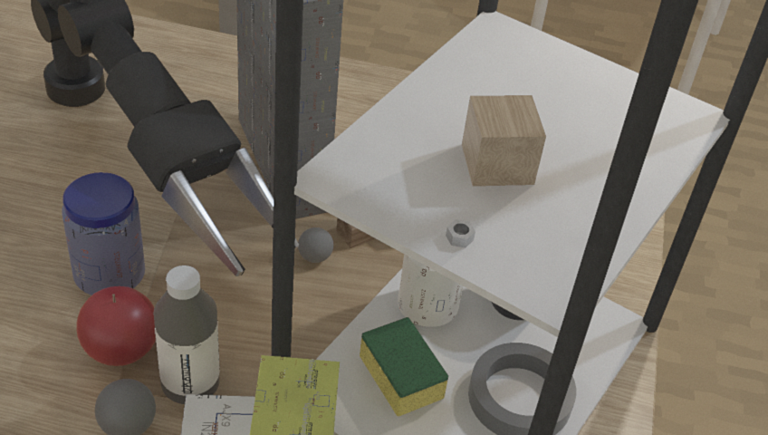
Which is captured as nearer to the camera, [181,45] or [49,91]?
[49,91]

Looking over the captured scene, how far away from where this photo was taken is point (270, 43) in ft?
3.77

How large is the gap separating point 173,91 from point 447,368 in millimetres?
401

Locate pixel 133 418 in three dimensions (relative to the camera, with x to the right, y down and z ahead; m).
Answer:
(-0.232, 0.186, 1.003)

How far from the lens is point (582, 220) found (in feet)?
2.84

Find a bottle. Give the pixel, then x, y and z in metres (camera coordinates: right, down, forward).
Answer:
(187,337), at (-0.182, 0.111, 0.997)

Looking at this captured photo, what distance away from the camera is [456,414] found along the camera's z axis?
1078 millimetres

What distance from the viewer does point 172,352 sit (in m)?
1.01

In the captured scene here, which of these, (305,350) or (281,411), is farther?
(305,350)

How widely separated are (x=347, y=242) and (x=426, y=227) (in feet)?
1.31

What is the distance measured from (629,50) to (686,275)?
0.78 m

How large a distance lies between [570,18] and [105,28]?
1900mm

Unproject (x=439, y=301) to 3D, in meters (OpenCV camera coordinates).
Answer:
(0.058, 0.087, 1.120)

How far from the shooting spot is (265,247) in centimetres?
122.9

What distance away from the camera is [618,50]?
2.75 meters

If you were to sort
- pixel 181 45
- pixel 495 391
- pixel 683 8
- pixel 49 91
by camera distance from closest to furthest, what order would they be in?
pixel 683 8, pixel 495 391, pixel 49 91, pixel 181 45

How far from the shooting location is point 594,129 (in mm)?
951

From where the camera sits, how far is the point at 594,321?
3.874ft
